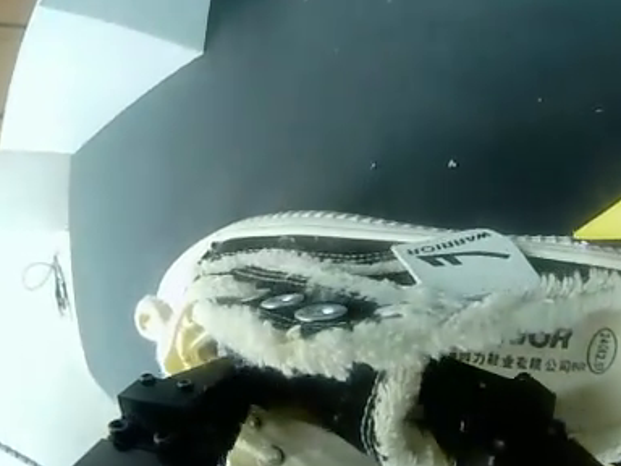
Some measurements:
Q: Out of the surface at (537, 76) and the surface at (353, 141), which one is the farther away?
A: the surface at (353, 141)
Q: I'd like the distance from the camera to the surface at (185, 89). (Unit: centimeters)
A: 24.7 centimeters
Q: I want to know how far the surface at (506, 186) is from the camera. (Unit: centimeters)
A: 12.2 centimeters
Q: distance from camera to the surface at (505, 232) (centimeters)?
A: 12.3 centimeters
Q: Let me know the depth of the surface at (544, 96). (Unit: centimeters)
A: 10.8 centimeters
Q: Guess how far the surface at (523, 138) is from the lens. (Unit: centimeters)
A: 11.6 centimeters
